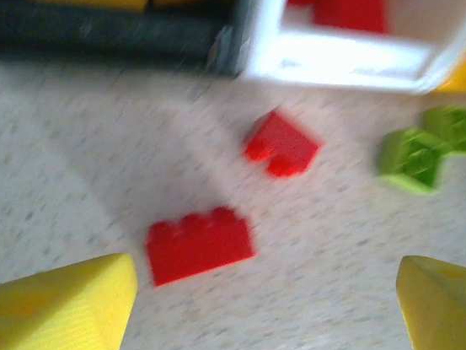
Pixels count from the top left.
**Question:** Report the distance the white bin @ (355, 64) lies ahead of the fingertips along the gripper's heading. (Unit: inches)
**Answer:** About 4.3 in.

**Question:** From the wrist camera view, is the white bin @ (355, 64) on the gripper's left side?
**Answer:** No.

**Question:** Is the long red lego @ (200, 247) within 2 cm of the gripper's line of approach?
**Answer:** No.

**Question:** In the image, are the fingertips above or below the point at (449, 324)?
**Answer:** Above.

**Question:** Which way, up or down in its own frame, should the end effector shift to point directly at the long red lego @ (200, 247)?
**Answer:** Down.

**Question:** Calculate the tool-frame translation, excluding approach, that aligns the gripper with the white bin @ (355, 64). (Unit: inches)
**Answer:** Right by 1.8 in, then up by 1.4 in.

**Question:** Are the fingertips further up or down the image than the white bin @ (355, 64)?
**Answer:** Down.

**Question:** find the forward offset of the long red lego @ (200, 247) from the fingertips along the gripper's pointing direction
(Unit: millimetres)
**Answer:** About 43 mm.

